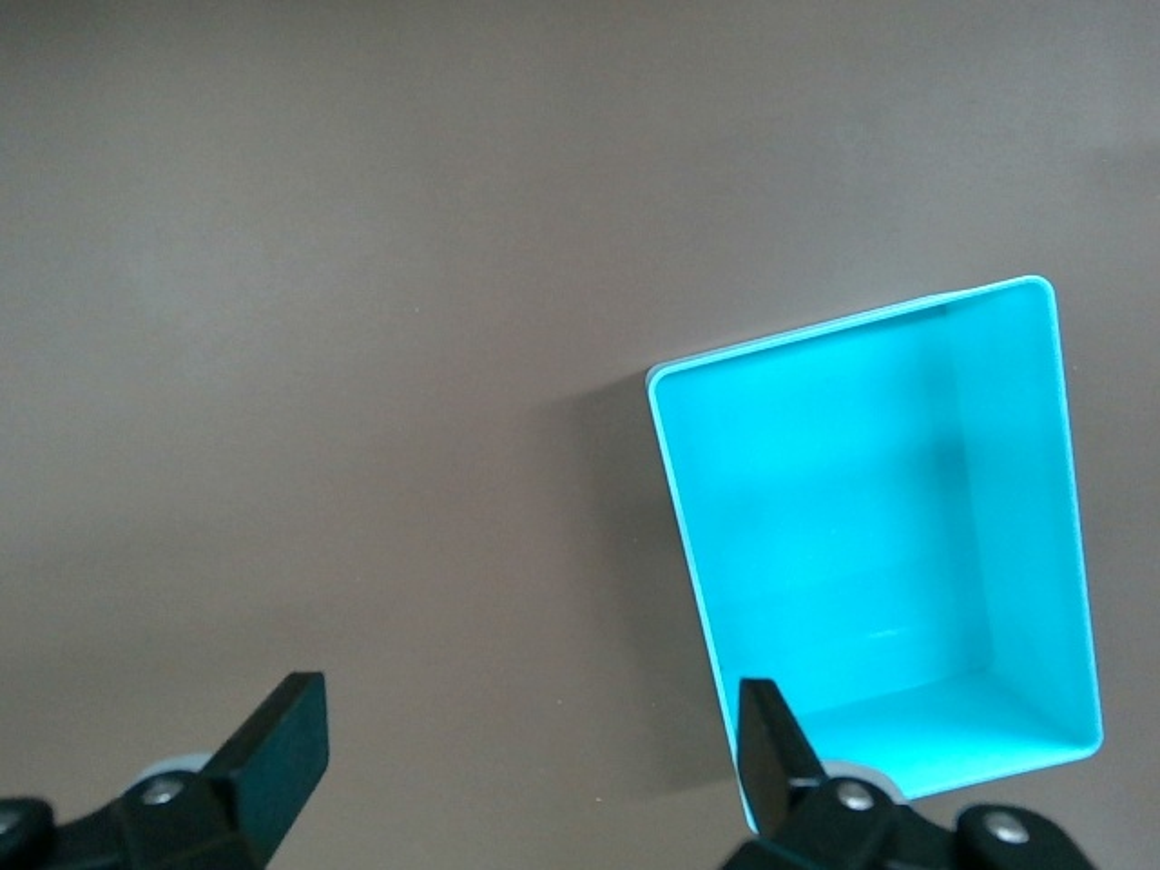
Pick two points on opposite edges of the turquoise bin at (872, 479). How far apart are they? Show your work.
Real span ≈ 25.7 cm
Edges: (696, 599), (1077, 511)
Span in pixels = √((1077 - 696)² + (599 - 511)²) = 391 px
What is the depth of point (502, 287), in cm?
49.0
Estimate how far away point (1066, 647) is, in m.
0.463
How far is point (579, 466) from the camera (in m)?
0.515
